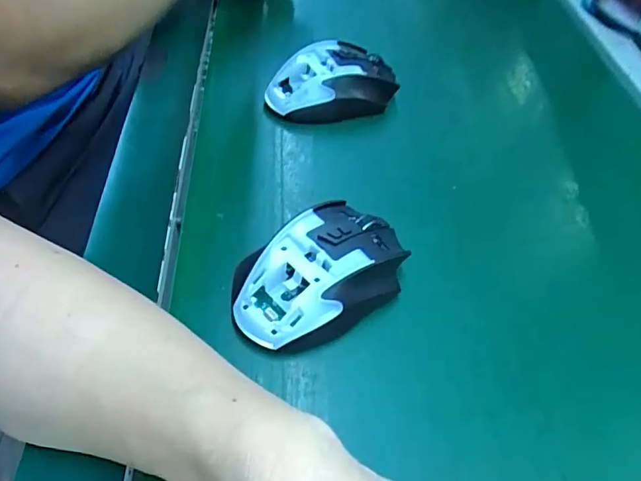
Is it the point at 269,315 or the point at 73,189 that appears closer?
the point at 269,315

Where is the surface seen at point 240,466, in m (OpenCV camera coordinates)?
(-0.028, 0.080, 0.180)

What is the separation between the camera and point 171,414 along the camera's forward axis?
193 mm

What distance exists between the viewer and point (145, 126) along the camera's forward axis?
38.0cm

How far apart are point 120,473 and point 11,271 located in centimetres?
10.3

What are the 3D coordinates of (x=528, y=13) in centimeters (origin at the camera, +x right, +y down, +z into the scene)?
(32.5, -35.7, 83.4)

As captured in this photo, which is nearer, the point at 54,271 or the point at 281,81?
the point at 54,271

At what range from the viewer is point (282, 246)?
0.295 meters

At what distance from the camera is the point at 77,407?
199mm

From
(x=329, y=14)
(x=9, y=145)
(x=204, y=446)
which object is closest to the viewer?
(x=204, y=446)

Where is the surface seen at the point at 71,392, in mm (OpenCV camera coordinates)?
(-100, 61, 199)

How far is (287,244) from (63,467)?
15.7 cm

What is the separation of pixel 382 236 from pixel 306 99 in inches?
6.01

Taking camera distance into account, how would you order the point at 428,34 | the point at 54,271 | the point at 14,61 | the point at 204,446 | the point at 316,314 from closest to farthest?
1. the point at 204,446
2. the point at 54,271
3. the point at 316,314
4. the point at 14,61
5. the point at 428,34

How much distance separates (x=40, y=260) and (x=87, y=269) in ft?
0.068

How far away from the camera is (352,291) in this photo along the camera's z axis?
11.25 inches

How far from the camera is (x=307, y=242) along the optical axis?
29.5cm

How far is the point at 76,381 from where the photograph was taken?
19.9cm

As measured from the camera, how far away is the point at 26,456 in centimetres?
22.1

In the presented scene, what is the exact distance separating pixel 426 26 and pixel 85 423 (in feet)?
2.693

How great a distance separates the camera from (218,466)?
7.14 inches

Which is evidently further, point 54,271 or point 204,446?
point 54,271

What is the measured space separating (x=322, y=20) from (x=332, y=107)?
1.270 feet
